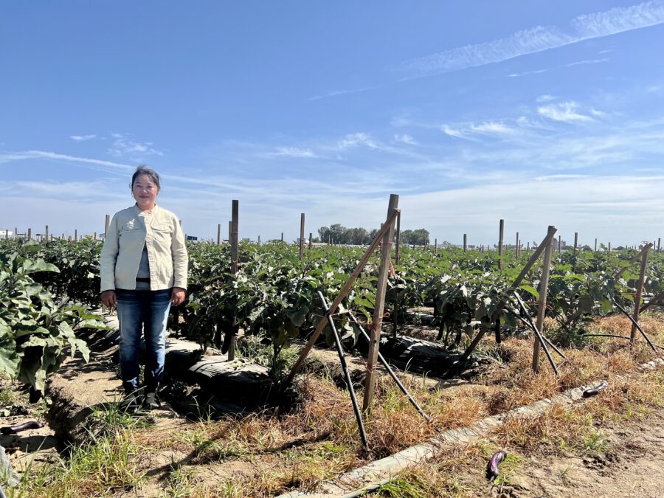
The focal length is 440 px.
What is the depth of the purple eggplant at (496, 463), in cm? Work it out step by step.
Opposite edges: (502, 449), (488, 480)
True size ≈ 19.7 cm
Size in pixels = √((502 − 488)² + (480 − 449)²) = 34 px
Depth = focal length × true size ÷ size in pixels = 440 × 19.7 ÷ 34 = 254.9 cm
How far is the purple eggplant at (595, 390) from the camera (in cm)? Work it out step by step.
Opposite edges: (582, 396), (607, 384)
True size ≈ 24.3 cm
Size in pixels = √((607 − 582)² + (396 − 384)²) = 28 px
Depth = focal length × true size ÷ size in pixels = 440 × 24.3 ÷ 28 = 381.9 cm
